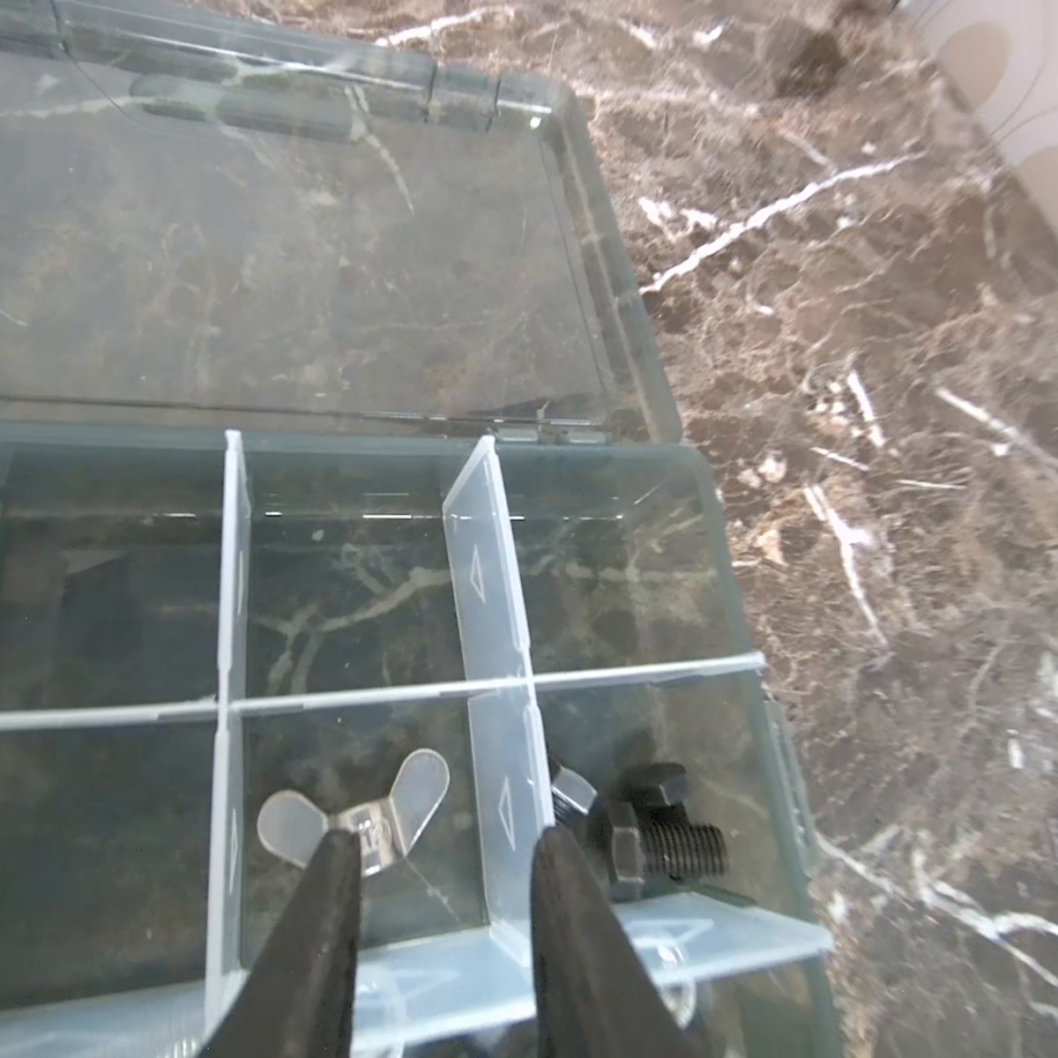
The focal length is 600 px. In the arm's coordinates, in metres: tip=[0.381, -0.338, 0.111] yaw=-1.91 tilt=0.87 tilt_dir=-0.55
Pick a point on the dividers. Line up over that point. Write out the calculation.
Dividers: pixel (489, 587)
Spot straight below the gripper: (372, 835)
Error right in the image: about 0.027 m
Error up in the image: about 0.061 m
Image right, in the arm's axes = (cos(yaw), sin(yaw)) = (cos(-1.91), sin(-1.91)) = (-0.333, -0.943)
Image up, in the arm's axes = (-sin(yaw), cos(yaw)) = (0.943, -0.333)
Move = error right * image right + error up * image up = 0.027 * (-0.333, -0.943) + 0.061 * (0.943, -0.333) = (0.049, -0.046) m
Target = tip + move = (0.381, -0.338) + (0.049, -0.046) = (0.430, -0.384) m
Distance to move = sqrt(0.049^2 + (-0.046)^2) = 0.067 m
Lined up before moving (within 0.02 m)? 0.067 >= 0.02, so no
